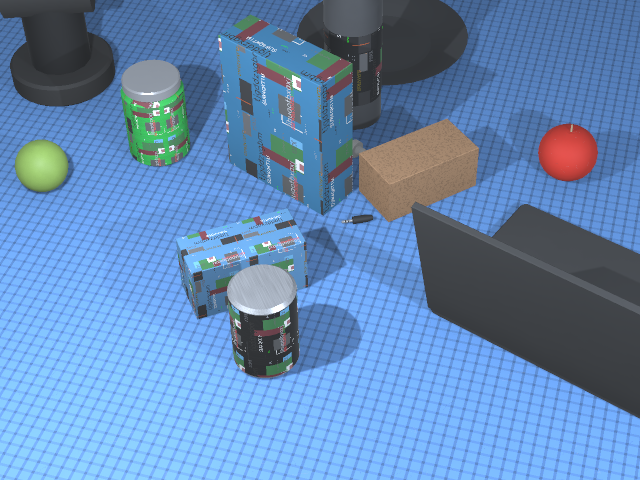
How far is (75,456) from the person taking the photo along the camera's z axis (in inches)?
51.05

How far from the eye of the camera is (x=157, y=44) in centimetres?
182.8

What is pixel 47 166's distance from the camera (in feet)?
5.094

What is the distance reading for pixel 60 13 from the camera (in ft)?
5.433

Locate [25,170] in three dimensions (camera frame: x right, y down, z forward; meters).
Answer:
(-0.367, -0.087, 1.553)

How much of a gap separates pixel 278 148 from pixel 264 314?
1.020ft

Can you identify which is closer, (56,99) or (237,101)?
(237,101)

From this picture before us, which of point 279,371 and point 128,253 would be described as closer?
point 279,371

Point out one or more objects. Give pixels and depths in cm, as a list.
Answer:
- box (418, 169): 151.9 cm

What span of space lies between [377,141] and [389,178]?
161 mm

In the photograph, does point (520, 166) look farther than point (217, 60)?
No

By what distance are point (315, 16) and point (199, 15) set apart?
0.179m

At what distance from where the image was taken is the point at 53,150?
61.52 inches

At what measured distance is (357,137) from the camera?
1.665 meters

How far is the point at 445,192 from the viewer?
156.6 centimetres

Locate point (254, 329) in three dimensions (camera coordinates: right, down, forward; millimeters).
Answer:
(-69, 94, 1309)

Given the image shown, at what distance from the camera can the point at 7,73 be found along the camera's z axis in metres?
1.783

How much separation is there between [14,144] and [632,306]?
88.4cm
